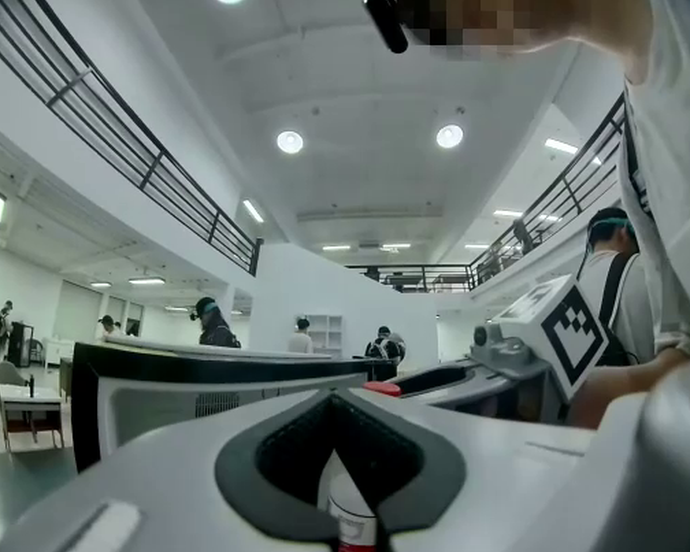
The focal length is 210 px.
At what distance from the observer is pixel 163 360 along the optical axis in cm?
12.6

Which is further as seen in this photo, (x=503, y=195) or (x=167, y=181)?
(x=503, y=195)

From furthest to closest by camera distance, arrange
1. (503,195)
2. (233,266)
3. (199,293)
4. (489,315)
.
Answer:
(489,315) > (503,195) > (199,293) > (233,266)

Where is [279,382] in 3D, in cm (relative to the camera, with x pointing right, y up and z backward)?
(-7.6, -12.6, -21.7)

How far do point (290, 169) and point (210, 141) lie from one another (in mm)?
2343

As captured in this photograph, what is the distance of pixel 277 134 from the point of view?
4287 mm

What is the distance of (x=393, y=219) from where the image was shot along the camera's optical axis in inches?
284.43

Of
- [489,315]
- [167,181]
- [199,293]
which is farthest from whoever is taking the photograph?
[489,315]

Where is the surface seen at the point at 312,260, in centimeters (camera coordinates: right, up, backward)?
(-74.7, 35.6, -474.4)

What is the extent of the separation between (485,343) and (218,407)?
438 mm

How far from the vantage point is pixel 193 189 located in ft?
9.530

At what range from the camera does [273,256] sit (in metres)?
4.856

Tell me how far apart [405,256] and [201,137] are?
828.3 centimetres

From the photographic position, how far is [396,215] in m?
7.037

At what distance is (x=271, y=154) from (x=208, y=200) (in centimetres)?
241.1

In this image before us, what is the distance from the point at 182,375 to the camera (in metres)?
0.136

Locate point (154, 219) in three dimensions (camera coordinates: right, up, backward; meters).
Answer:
(-2.412, 0.761, -1.987)

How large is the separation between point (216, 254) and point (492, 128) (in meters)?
6.503

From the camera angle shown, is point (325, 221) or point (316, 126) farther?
point (325, 221)

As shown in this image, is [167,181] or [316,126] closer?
[167,181]

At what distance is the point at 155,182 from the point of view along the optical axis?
2.103 metres

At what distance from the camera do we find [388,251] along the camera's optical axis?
907.2 centimetres

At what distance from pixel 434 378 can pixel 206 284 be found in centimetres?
493.1
